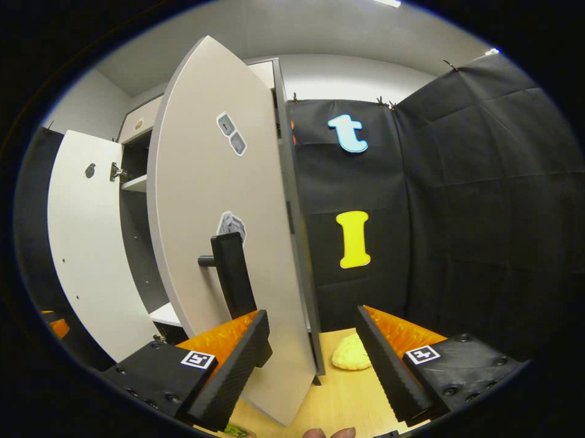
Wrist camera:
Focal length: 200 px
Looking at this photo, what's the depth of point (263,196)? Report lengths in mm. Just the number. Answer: 268
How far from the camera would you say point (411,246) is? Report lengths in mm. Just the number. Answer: 993
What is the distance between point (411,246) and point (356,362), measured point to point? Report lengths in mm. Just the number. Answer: 818
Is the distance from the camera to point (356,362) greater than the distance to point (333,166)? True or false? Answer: False
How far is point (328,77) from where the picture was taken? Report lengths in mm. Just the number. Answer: 1047
